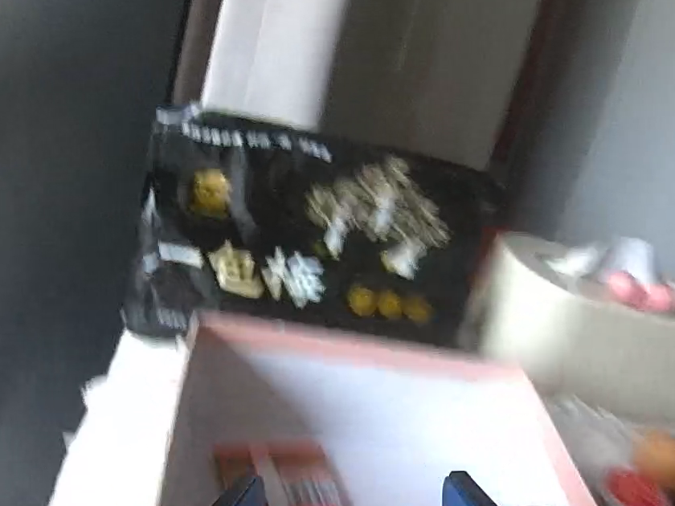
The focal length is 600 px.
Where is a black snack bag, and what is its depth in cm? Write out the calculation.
Location: (257, 216)
Edges: (140, 215), (475, 269)
Span in the image = √((475 - 140)² + (269 - 215)²) = 339 px
Actual span ≈ 23.4 cm
Distance from the camera = focal length · actual span / span in the image = 600 · 23.4 / 339 = 41.4 cm
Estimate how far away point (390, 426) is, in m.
0.36
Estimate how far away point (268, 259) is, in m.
0.40
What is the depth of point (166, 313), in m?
0.40
